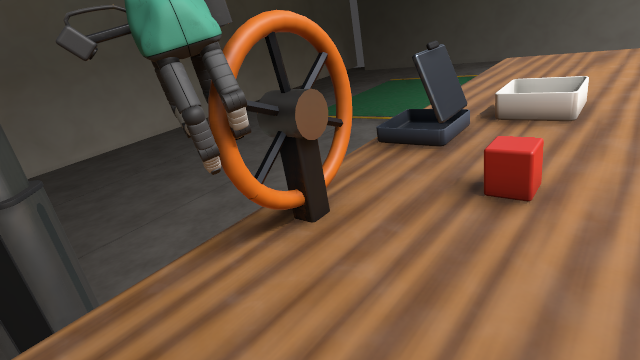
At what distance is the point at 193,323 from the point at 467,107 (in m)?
0.718

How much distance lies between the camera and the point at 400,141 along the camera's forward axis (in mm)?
676

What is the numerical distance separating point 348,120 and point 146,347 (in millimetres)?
342

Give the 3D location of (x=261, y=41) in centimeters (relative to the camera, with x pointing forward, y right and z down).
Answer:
(664.9, -101.4, -240.0)

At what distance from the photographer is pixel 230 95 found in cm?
32.9

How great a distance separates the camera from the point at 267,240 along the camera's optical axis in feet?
1.463

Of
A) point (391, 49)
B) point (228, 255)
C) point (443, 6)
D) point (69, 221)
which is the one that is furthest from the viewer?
point (391, 49)

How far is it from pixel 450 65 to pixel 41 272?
1300 millimetres

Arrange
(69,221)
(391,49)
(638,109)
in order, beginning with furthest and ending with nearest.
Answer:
(391,49)
(69,221)
(638,109)

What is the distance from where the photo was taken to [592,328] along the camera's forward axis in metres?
0.262

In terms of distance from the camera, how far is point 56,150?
4.497 meters

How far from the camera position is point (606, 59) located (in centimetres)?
105.1

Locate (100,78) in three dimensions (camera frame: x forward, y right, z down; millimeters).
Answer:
(4766, -2726, -1261)

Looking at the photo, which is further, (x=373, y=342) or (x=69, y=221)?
(x=69, y=221)

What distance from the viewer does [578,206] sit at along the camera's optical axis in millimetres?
404

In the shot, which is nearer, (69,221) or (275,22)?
(275,22)

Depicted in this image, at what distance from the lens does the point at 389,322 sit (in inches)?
11.72

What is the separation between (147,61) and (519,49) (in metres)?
5.616

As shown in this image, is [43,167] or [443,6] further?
[443,6]

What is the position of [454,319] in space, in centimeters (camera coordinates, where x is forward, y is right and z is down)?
(29.0, 10.2, 10.5)

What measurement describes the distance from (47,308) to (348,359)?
132.9cm

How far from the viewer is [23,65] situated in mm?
4166

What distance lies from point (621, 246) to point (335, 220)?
0.276 meters
